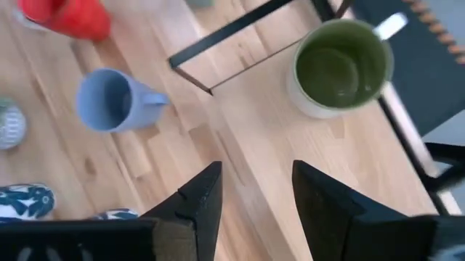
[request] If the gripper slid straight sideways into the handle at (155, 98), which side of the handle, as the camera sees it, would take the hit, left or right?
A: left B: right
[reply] B: right
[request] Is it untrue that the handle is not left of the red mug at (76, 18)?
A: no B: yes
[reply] A: no
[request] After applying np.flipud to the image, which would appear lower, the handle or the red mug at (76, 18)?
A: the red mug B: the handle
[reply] A: the red mug
